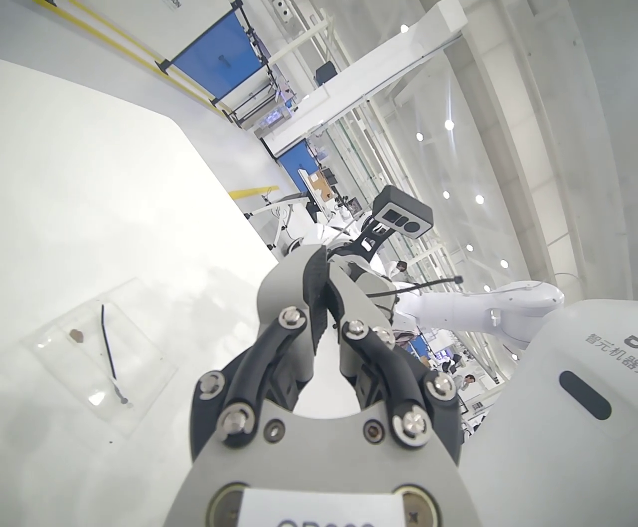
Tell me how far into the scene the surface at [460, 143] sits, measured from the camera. 4.32 m
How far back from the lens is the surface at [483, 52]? 2.75 m
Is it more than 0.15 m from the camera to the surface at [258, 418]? No
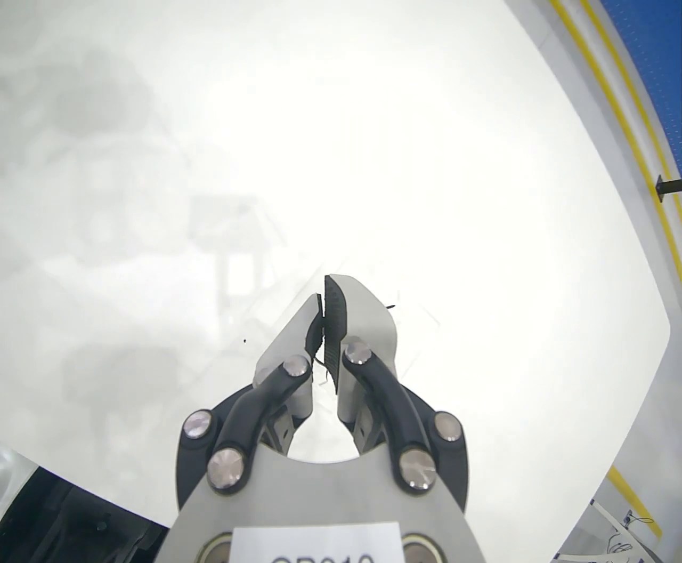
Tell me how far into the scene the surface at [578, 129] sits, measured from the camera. 0.33 m
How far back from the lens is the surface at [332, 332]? 0.11 m
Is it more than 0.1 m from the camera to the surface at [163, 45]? Yes
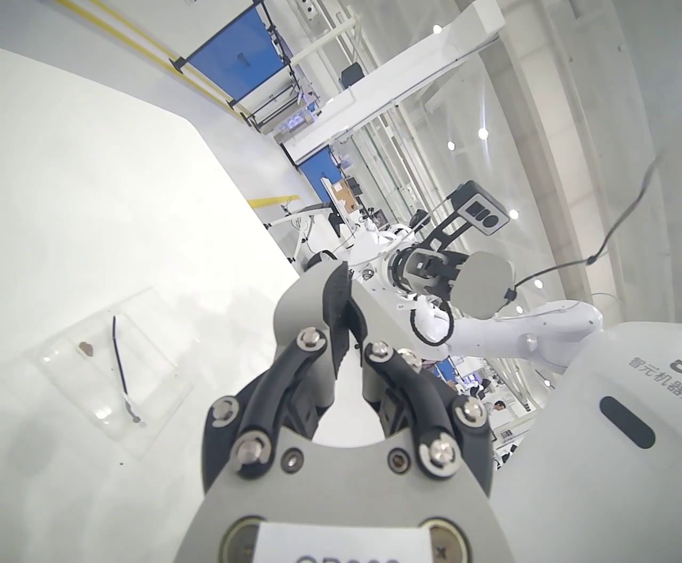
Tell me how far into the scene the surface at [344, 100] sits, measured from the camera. 4.35 m
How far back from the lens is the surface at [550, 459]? 0.32 m
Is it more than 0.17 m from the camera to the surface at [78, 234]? Yes
